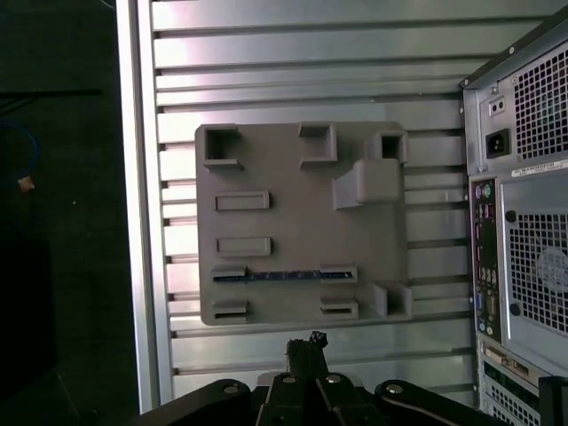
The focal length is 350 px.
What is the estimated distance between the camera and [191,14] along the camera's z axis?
372mm

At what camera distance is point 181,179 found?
1.223 feet

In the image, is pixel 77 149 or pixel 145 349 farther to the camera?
pixel 77 149

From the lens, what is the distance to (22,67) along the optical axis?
1.205 metres

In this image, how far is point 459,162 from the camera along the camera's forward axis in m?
0.378

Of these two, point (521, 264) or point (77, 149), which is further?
point (77, 149)

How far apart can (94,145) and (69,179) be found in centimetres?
14.4

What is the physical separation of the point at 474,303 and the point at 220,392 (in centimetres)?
34.7

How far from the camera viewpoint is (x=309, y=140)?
14.41 inches

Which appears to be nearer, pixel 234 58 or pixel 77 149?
pixel 234 58

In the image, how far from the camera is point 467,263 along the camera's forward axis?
37.8 centimetres

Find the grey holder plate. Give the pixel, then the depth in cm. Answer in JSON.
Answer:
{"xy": [293, 214], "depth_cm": 36.7}

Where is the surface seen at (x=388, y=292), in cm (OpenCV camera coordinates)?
(11.0, 7.8, 36.7)

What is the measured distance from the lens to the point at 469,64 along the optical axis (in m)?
0.378

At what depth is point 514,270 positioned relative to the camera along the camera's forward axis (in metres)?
0.302

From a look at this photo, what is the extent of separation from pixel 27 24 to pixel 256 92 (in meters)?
1.315

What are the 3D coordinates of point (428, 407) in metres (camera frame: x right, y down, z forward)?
(0.040, 0.052, 0.095)

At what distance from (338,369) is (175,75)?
359 mm
